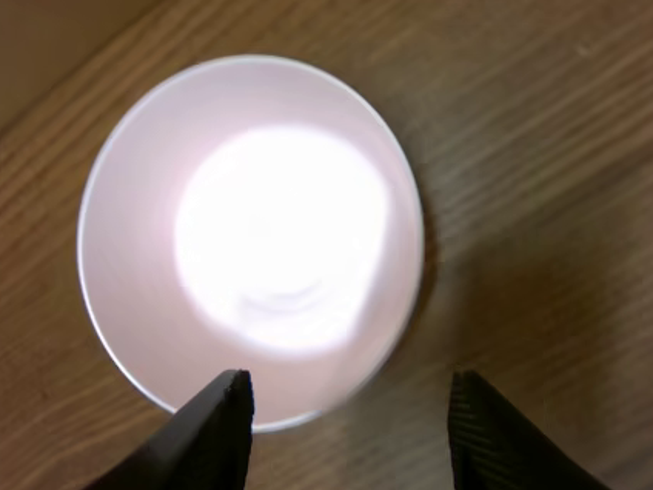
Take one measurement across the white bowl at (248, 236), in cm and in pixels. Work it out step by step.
True size ≈ 12.5 cm
Edge pixels: (84, 201), (420, 279)
Size in pixels = √((420 - 84)² + (279 - 201)²) = 345 px
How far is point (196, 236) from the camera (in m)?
0.20
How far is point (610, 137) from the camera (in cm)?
17.9
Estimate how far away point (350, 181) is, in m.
0.20
